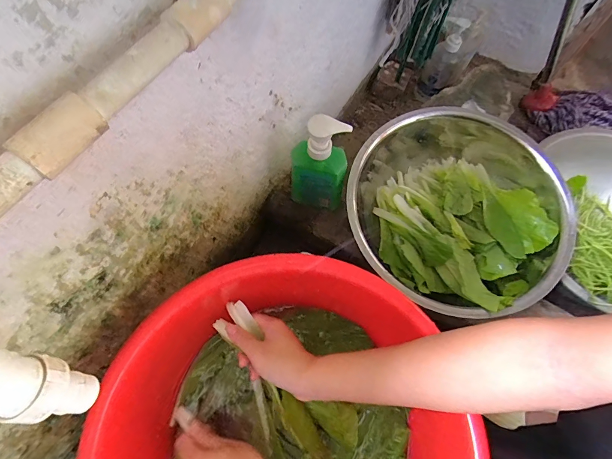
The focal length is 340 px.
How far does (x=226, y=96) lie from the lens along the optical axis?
353mm

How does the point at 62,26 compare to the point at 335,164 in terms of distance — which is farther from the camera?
the point at 335,164

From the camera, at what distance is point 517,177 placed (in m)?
0.646

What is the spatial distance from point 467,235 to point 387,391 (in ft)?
1.053

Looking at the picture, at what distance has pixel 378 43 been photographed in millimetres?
768

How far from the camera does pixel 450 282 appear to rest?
539 millimetres

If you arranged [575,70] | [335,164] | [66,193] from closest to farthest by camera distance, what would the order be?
1. [66,193]
2. [335,164]
3. [575,70]

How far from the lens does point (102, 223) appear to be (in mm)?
291

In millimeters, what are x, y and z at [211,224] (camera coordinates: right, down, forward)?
(-134, -7, 486)

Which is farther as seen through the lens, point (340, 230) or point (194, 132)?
point (340, 230)

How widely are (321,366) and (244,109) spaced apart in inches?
11.61

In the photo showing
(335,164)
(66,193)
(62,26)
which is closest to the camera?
(62,26)

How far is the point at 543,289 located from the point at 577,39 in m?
0.683

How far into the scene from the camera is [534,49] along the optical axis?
0.857 metres

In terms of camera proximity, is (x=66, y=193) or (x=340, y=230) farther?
(x=340, y=230)

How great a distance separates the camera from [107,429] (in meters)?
0.315

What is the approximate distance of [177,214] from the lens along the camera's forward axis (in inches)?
15.37

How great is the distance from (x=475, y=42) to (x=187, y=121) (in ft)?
2.676

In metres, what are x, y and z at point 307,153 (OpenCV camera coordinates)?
(0.002, -0.114, 0.506)

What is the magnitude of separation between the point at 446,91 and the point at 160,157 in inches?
25.72

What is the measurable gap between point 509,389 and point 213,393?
34.6 centimetres

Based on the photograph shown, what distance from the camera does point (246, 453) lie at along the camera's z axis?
1.104 feet

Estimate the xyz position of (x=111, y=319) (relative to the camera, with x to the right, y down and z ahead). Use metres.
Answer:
(-0.218, 0.100, 0.384)
